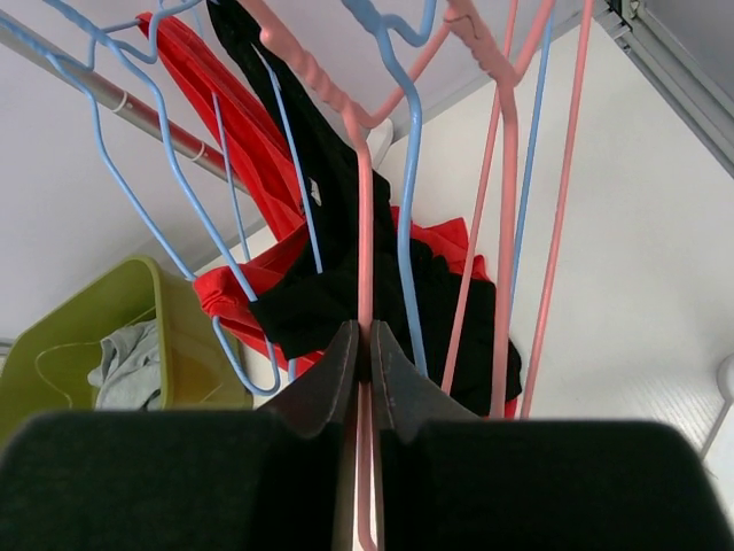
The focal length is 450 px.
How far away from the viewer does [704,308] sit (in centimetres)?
41.8

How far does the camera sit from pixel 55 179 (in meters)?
0.587

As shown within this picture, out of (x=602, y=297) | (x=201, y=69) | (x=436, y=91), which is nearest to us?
(x=201, y=69)

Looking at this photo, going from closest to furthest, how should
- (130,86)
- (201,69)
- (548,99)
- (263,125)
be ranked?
(201,69) → (263,125) → (130,86) → (548,99)

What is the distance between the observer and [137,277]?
2.118 feet

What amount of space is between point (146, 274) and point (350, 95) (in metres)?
0.384

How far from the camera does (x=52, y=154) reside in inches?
21.82

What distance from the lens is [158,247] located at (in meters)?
0.761

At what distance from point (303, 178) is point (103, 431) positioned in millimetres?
344

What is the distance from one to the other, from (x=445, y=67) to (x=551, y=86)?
0.139 m

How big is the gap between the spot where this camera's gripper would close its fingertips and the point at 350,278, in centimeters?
13.3

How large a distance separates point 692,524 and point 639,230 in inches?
20.22

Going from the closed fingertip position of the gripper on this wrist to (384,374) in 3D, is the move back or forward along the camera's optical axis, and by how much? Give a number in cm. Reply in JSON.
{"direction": "back", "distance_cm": 5.1}

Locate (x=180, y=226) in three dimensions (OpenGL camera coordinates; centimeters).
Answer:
(-30.8, 8.9, -73.1)

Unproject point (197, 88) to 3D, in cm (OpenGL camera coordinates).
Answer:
(-14.6, 16.5, -38.1)

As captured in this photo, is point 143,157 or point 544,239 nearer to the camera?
point 544,239

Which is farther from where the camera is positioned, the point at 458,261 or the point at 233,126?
the point at 458,261

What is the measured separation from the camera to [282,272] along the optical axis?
31.2cm

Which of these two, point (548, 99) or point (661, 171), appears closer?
point (661, 171)

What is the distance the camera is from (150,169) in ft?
2.020

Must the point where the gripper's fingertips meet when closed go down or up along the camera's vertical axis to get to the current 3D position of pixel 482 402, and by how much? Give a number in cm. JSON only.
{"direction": "down", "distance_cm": 10.7}

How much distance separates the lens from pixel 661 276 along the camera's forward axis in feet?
1.454

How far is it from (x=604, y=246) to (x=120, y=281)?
64.1 centimetres

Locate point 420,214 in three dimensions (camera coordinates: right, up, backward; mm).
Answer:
(70, 90, -603)

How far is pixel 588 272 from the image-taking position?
1.567 ft

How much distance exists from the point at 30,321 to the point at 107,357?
12.57 inches

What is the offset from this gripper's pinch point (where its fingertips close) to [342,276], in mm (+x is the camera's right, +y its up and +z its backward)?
(-15, 21, -125)
